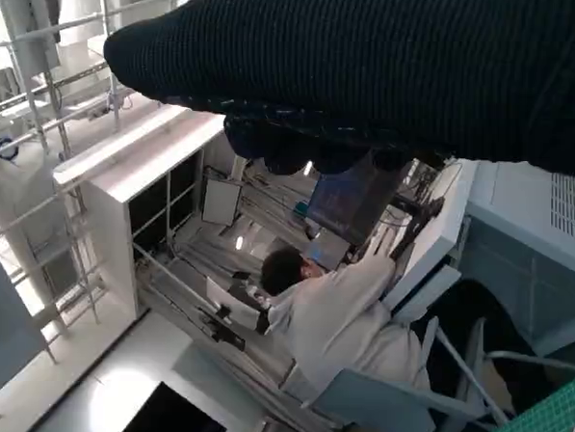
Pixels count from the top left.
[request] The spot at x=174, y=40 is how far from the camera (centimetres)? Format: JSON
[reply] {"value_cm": 8.0}
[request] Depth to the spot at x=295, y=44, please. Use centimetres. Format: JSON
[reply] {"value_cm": 6.8}
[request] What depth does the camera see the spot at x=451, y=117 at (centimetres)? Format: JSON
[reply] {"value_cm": 6.2}
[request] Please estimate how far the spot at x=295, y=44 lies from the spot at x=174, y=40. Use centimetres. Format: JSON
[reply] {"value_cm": 2.8}
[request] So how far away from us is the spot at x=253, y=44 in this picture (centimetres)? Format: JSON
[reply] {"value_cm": 7.2}
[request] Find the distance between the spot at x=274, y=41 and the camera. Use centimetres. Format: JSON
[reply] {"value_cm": 7.0}
